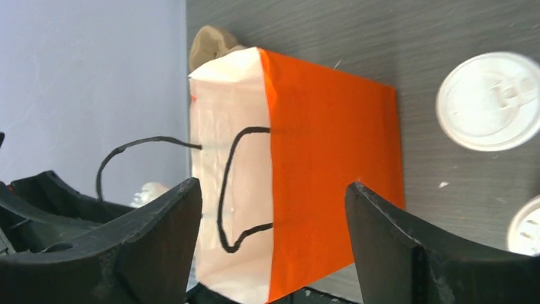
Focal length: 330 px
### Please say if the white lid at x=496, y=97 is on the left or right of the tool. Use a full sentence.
To bring the tool in line with the white lid at x=496, y=97, nudge it right.

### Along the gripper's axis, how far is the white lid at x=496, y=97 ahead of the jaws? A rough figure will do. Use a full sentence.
Only counting the approach direction, the white lid at x=496, y=97 is forward of the fingertip plane by 14 cm.

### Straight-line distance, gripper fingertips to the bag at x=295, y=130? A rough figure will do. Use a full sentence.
The gap from the gripper tips to the bag is around 15 cm.

